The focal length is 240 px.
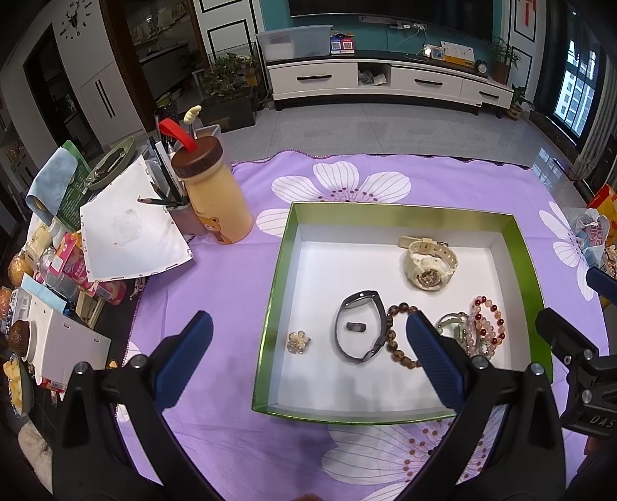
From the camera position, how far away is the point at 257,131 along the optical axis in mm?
1402

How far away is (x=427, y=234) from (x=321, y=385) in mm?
210

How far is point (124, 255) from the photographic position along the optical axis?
0.794 feet

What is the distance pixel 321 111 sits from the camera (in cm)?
147.6

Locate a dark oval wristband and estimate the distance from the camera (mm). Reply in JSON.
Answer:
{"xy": [358, 326], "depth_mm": 233}

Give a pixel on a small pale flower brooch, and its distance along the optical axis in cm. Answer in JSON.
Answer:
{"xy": [299, 341], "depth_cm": 22.2}

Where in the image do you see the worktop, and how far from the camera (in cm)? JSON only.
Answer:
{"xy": [231, 278], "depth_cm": 28.9}

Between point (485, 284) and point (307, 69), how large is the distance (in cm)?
160.7

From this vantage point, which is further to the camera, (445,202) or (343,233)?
(445,202)

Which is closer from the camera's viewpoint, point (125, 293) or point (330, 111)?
point (125, 293)

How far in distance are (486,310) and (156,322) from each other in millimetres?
423

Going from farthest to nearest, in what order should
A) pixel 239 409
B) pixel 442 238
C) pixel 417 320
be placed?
pixel 442 238 > pixel 239 409 > pixel 417 320

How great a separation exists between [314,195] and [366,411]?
0.301m

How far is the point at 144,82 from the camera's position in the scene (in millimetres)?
1546

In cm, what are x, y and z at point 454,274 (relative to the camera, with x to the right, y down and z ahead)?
(18.3, 3.7, 25.5)

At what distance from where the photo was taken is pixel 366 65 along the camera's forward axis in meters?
1.301

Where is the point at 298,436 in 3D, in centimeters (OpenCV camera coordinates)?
(-1.0, 18.9, 17.7)

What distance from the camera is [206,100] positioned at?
4.596ft

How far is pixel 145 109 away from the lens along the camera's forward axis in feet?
5.565

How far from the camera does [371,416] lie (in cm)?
16.2
